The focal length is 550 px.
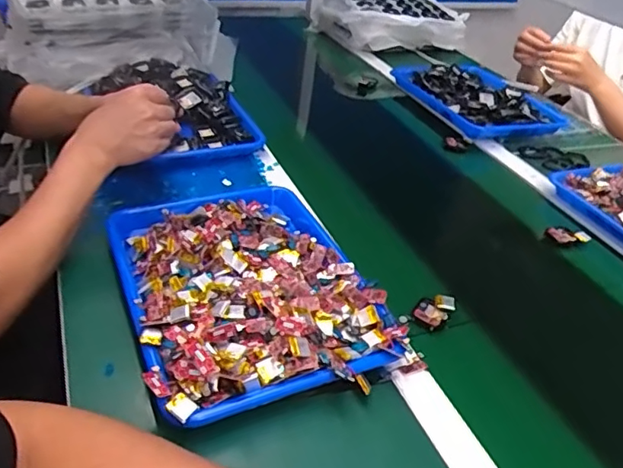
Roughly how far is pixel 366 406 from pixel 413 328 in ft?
0.379

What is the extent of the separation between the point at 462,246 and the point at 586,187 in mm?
826

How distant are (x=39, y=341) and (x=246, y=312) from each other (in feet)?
1.188

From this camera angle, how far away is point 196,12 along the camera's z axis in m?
1.051

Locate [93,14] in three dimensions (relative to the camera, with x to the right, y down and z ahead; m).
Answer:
(-0.383, -0.385, 0.973)

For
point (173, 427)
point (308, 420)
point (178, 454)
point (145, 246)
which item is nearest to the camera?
point (178, 454)

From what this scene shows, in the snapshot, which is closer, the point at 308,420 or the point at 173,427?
the point at 173,427

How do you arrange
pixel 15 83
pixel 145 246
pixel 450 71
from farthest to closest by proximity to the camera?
1. pixel 450 71
2. pixel 15 83
3. pixel 145 246

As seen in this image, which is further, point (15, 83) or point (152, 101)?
point (15, 83)

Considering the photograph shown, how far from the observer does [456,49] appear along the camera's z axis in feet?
4.699

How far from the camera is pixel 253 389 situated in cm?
49.3

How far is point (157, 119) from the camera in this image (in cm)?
65.8

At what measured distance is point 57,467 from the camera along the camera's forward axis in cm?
38.0

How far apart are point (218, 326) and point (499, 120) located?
28.74 inches

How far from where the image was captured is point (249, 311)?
1.750 ft

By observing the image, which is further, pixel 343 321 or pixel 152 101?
pixel 152 101

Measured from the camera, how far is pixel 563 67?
112.0 cm

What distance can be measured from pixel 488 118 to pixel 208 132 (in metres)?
0.514

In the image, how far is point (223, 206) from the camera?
68.8cm

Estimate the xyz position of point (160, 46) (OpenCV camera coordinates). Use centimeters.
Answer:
(-28.8, -35.7, 105.6)

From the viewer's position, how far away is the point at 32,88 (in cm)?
84.5

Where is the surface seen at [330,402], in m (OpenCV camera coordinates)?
(0.018, 0.160, 0.529)

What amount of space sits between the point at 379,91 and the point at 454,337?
0.967m
